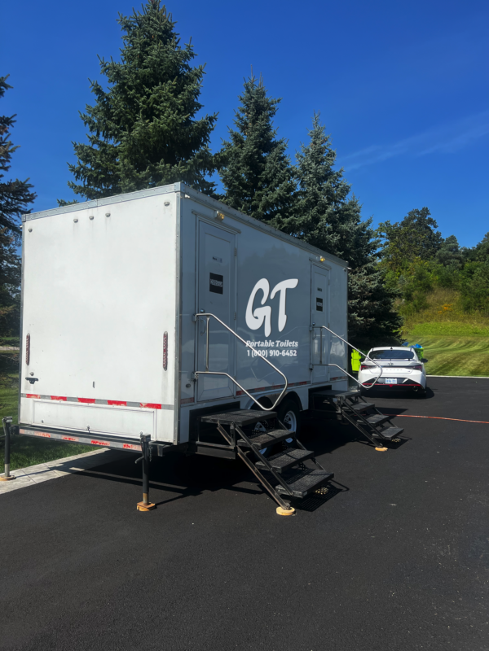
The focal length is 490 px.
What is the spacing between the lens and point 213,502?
17.8ft

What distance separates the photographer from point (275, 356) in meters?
7.29

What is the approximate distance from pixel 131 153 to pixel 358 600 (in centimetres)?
1428

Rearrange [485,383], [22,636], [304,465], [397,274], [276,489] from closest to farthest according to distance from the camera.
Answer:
[22,636] < [276,489] < [304,465] < [485,383] < [397,274]

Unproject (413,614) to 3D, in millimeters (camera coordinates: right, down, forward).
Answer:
(1117, 1913, 3248)

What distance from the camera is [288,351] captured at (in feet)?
25.3

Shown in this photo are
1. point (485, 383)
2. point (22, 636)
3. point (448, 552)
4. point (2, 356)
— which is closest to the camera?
point (22, 636)

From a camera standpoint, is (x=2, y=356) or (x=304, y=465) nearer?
(x=304, y=465)

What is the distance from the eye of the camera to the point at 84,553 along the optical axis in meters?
4.16

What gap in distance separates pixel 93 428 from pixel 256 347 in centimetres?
238

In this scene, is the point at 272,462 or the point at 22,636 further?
the point at 272,462

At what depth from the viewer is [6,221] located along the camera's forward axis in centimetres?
1650

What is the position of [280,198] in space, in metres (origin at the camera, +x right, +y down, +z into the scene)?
(1.41, -4.97, 19.16)

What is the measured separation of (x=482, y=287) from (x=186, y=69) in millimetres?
39227

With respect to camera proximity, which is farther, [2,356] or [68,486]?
[2,356]

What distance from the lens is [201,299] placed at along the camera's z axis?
18.4ft

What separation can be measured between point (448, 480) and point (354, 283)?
14476mm

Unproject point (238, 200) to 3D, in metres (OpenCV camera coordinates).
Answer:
(-0.24, -4.98, 19.58)

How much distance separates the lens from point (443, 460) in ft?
24.1

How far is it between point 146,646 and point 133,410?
2828 millimetres

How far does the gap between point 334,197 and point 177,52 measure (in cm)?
843

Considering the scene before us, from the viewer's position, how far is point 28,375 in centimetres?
630

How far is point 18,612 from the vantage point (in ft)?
10.7
